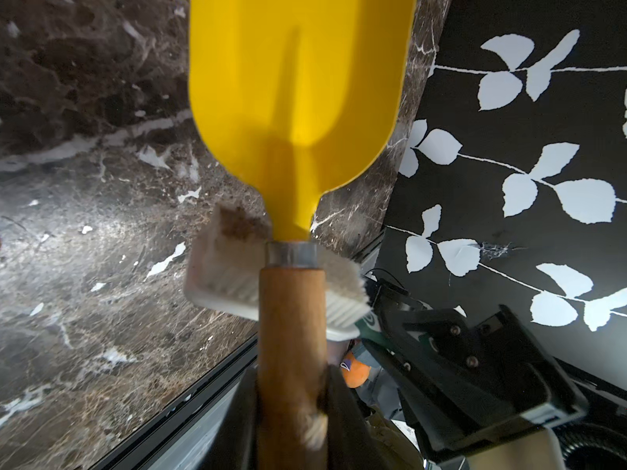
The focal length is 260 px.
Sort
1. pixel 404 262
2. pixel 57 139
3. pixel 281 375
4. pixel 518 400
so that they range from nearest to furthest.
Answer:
pixel 281 375, pixel 57 139, pixel 518 400, pixel 404 262

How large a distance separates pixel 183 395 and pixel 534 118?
79.6 centimetres

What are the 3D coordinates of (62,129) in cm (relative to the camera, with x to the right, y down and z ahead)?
(-10.8, -4.3, 10.1)

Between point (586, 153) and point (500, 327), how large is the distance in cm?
62.1

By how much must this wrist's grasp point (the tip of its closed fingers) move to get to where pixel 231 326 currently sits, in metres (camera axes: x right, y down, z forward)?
(-0.076, 0.042, 0.175)

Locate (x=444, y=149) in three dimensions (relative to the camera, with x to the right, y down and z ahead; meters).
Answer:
(0.327, -0.204, 0.701)

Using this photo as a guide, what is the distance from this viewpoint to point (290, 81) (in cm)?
8.8

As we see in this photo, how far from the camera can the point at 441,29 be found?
23.16 inches

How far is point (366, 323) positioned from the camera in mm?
149

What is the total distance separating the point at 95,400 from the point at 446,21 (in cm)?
85.4

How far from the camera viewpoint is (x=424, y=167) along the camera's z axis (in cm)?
73.1

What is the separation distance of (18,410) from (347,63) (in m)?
0.22

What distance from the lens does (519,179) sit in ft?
2.15

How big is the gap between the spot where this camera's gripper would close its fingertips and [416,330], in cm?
11.9

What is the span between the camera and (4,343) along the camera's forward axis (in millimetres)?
108

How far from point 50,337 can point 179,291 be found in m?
0.08

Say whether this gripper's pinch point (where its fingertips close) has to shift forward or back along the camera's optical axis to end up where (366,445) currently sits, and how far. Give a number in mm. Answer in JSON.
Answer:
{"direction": "back", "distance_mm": 31}

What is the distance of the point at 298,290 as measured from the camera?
76 millimetres

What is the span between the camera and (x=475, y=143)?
671mm

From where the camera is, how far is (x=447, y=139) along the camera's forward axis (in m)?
0.69

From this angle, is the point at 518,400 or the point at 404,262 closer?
the point at 518,400

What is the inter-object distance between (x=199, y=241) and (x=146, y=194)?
3.11 inches

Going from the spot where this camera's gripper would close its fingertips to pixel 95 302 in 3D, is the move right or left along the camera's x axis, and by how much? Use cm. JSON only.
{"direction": "left", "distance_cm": 11.4}

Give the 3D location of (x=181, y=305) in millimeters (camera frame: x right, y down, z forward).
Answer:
(-104, 51, 197)

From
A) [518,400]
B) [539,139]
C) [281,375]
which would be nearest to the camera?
[281,375]

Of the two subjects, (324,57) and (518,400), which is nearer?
(324,57)

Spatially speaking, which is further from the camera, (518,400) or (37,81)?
(518,400)
